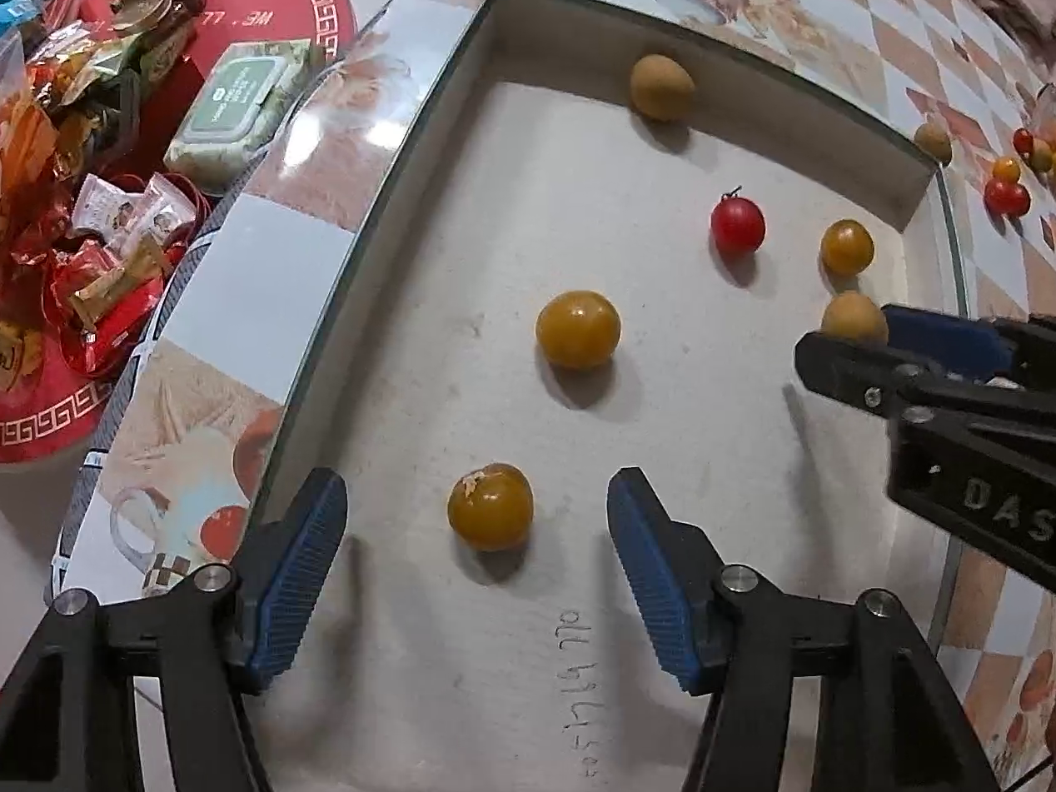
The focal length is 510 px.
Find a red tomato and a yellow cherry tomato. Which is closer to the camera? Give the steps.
Red tomato: at (737, 219), depth ≈ 15.0 cm
Yellow cherry tomato: at (487, 501), depth ≈ 12.0 cm
Comparison: 12.0 < 15.0
Closer to the camera: yellow cherry tomato
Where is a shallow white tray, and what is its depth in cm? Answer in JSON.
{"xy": [427, 723], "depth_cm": 11.9}
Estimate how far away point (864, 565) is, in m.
0.131
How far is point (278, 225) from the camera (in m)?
0.171
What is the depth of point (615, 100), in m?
0.184
